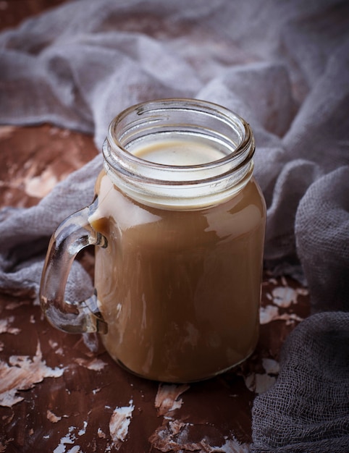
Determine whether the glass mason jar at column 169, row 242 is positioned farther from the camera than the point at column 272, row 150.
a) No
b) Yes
a) No

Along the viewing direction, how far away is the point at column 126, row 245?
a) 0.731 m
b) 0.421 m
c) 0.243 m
b) 0.421 m

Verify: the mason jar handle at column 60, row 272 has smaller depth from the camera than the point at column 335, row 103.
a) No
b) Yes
b) Yes

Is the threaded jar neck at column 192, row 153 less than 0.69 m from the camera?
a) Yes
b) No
a) Yes

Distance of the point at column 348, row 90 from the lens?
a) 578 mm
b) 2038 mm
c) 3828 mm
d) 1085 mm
a) 578 mm

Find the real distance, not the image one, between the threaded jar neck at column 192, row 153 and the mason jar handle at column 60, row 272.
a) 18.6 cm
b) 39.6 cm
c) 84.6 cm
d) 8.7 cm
d) 8.7 cm

